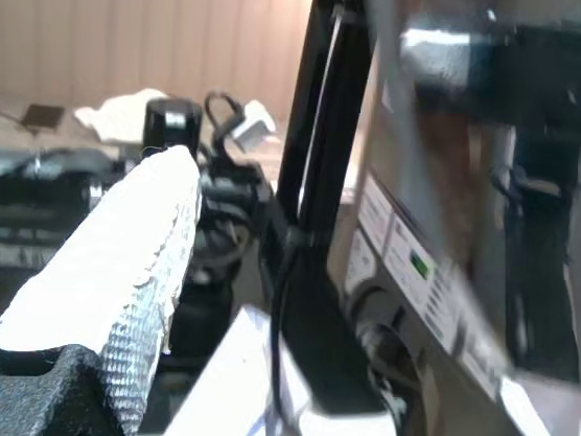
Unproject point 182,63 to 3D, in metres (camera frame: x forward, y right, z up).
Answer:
(1.822, -0.274, 0.406)

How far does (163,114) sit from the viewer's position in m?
0.694

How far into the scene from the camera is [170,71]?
182.6 centimetres

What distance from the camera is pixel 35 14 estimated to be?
1719 mm

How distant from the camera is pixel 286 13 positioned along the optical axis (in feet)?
5.916

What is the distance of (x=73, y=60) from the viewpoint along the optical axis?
5.834 ft

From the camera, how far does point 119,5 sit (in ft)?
5.697

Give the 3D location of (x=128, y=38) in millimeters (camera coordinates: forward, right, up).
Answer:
(1774, -400, 455)

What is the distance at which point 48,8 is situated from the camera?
5.638 feet

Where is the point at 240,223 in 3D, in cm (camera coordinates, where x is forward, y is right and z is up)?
(72.9, -4.9, -0.4)

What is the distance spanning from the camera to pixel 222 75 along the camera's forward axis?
185.2 centimetres

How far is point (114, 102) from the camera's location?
168.3cm
